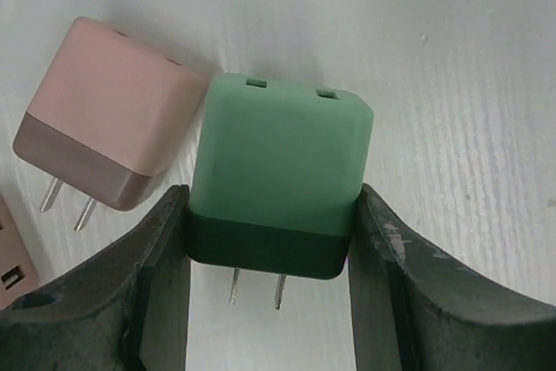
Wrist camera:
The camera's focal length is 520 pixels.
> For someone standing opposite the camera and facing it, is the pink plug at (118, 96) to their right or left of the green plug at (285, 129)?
Right.
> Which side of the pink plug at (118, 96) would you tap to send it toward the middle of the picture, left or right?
Left.
